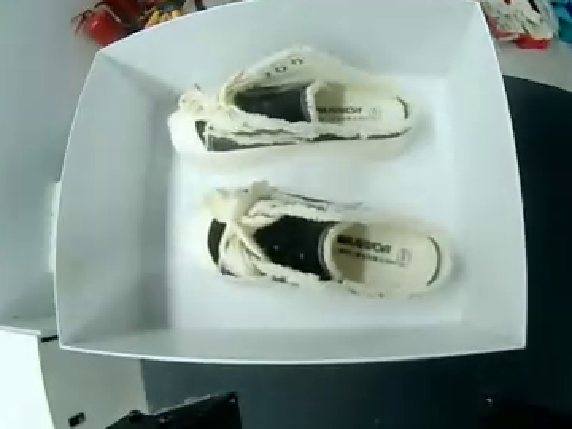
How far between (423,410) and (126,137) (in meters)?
0.450

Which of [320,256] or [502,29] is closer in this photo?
[320,256]

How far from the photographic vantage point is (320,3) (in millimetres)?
258

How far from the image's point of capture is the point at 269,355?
0.712ft

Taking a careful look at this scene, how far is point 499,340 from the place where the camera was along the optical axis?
7.26 inches

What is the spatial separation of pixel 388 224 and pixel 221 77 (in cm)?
25.5

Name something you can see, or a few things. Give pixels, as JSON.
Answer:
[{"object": "white box", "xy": [320, 342]}]

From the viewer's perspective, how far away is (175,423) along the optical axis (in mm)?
73

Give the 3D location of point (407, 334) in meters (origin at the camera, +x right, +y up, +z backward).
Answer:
(0.103, -0.102, -0.261)

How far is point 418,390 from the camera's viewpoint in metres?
0.293

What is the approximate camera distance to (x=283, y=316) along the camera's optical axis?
1.103 ft

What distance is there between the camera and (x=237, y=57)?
33.5 cm

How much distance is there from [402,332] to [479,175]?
0.524ft

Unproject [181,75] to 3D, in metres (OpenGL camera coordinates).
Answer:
(-0.127, 0.165, -0.359)

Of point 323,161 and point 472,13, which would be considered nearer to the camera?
point 472,13

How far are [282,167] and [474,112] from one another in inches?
8.03

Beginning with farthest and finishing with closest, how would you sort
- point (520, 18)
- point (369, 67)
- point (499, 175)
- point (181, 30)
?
1. point (520, 18)
2. point (369, 67)
3. point (181, 30)
4. point (499, 175)

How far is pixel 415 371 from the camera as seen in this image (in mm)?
299
